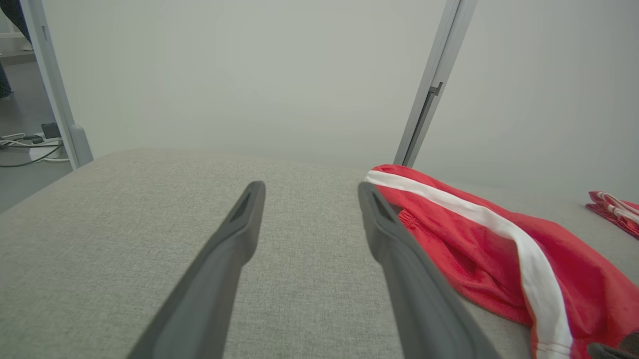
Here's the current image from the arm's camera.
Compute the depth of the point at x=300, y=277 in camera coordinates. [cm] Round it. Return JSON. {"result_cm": 22}
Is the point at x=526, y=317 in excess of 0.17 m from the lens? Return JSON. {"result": true}
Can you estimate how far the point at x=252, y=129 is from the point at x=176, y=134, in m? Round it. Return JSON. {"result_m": 0.23}
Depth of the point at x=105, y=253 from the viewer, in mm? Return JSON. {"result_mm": 219}
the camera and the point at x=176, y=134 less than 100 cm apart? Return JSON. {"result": true}
